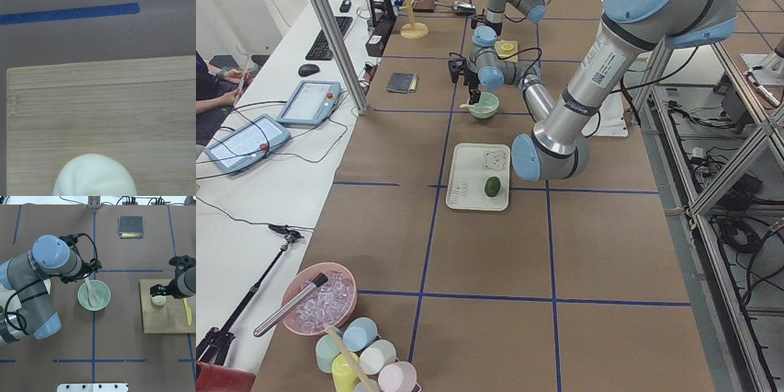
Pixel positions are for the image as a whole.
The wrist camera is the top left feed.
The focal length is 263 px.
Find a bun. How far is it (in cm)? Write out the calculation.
Location: (94, 183)
Opposite edges: (54, 183), (134, 183)
Size in the image = 134 − 54 = 80 px
Physical size ≈ 5.6 cm
Depth = focal length × physical size / size in the image = 263 × 5.6 / 80 = 18.4 cm
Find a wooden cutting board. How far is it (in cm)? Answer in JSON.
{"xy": [129, 110], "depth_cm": 20.9}
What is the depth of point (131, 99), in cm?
21.0
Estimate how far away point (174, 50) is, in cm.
22.6
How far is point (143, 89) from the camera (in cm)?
21.0
